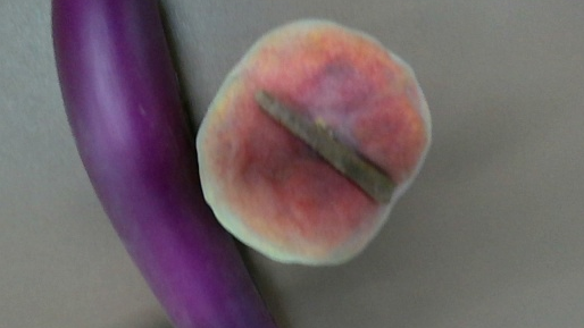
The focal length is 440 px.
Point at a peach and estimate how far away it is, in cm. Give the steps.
Position in the image: (313, 156)
Edge pixels: (244, 241), (378, 43)
Span in pixels = sqrt((378 - 244)^2 + (241 - 43)^2) = 239 px
True span: about 7.8 cm
Distance = focal length * true span / span in pixels = 440 * 7.8 / 239 = 14.4 cm
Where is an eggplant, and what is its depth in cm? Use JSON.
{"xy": [161, 213], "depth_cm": 16.4}
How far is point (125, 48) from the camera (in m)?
0.147
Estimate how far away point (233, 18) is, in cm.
17.5
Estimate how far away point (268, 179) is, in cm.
13.9
